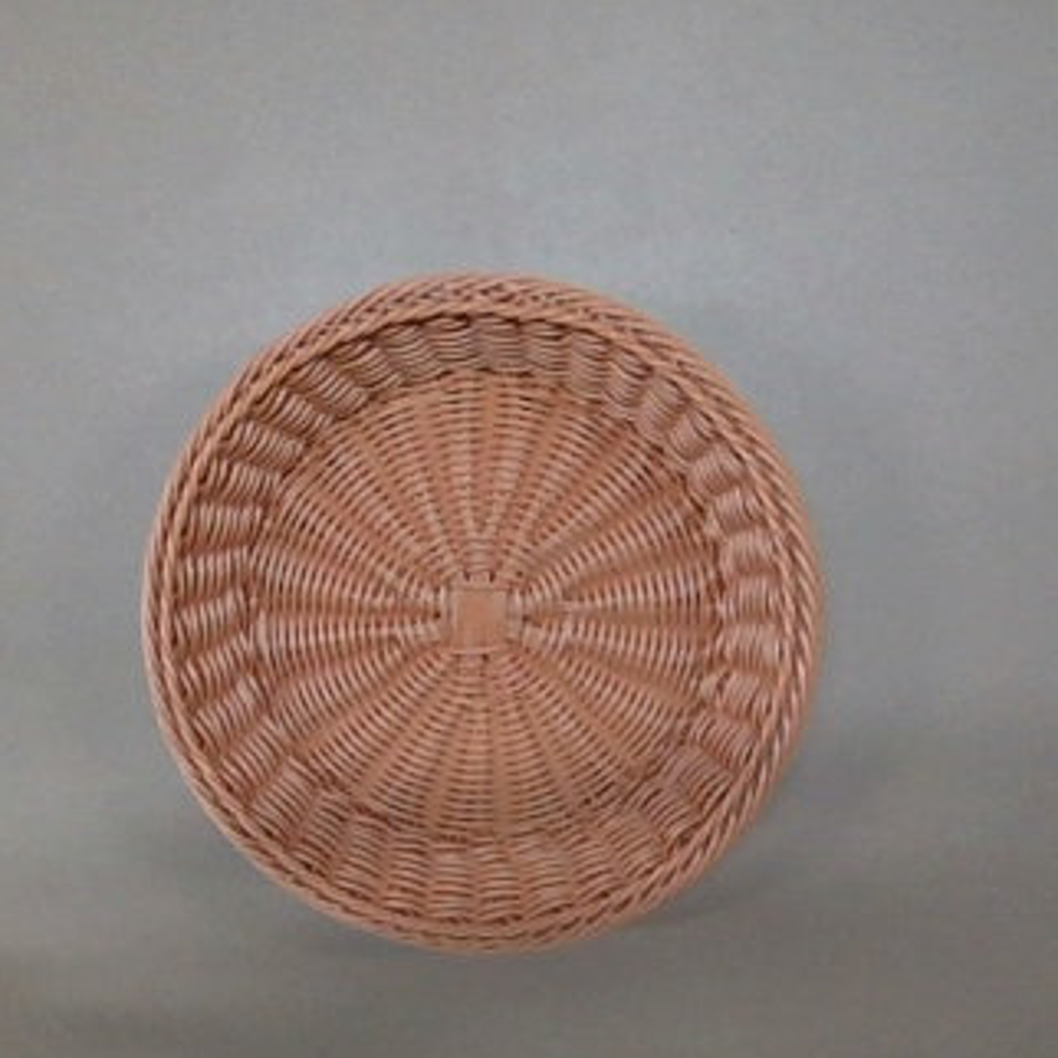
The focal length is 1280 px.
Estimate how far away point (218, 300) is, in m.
0.587
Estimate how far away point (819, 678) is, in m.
0.605
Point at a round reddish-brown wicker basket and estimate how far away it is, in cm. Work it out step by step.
Position in the image: (481, 596)
Edge pixels: (146, 612), (816, 612)
Span in the image = 816 - 146 = 670 px
Physical span ≈ 28.9 cm
Depth = focal length * physical span / span in the image = 1280 * 28.9 / 670 = 55.2 cm
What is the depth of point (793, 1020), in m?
0.632
